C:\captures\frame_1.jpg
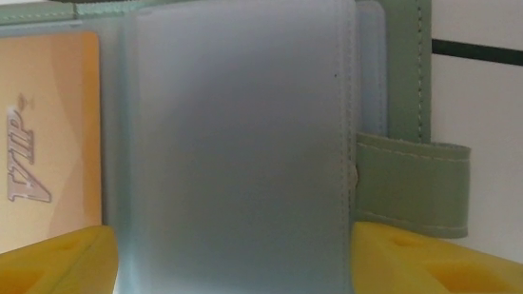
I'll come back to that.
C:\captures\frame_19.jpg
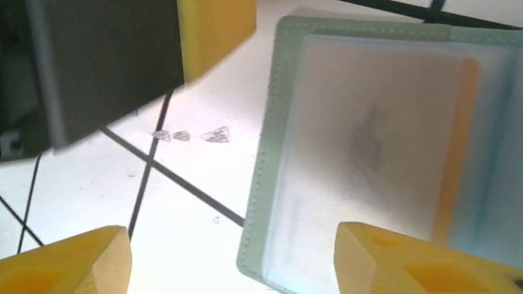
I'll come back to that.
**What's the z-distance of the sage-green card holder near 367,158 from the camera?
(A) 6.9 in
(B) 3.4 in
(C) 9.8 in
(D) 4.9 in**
D

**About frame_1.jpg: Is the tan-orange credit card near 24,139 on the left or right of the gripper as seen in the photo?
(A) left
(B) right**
A

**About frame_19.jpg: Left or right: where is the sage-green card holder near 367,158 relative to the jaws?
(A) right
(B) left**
A

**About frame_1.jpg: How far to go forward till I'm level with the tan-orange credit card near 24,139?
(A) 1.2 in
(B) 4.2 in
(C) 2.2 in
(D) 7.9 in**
A

